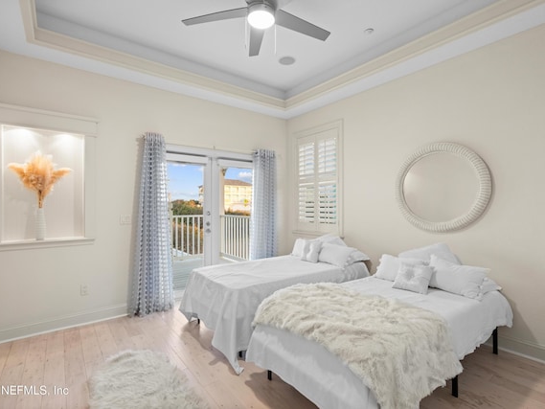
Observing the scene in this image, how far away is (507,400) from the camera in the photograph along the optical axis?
2.06m

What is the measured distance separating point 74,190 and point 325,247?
3077 millimetres

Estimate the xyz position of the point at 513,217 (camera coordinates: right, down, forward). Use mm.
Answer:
(2214, 123, 2744)

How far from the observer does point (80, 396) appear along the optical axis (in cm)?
209

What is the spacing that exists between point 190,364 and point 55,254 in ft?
6.45

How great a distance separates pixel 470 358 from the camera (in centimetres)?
264

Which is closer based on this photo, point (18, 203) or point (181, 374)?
point (181, 374)

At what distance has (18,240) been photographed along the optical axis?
9.99 feet

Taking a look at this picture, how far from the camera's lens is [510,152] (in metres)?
2.77

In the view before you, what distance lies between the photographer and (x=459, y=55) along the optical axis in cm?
309

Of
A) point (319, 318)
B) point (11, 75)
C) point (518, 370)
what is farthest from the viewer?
point (11, 75)

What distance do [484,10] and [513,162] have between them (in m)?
1.36

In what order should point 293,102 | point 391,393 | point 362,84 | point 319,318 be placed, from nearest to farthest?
point 391,393
point 319,318
point 362,84
point 293,102

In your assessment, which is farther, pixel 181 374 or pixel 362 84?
pixel 362 84

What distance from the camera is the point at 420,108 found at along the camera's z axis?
135 inches

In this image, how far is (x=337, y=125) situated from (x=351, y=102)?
38 centimetres

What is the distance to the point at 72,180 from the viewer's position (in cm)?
338

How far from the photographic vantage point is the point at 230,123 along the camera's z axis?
14.9ft

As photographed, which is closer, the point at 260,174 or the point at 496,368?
the point at 496,368

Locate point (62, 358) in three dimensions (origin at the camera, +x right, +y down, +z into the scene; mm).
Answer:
(-1850, 1360, 2592)

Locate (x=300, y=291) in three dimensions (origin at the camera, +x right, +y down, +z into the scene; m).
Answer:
(0.23, 0.74, 2.50)

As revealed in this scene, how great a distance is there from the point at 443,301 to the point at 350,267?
1.27 meters

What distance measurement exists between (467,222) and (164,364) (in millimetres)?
3120
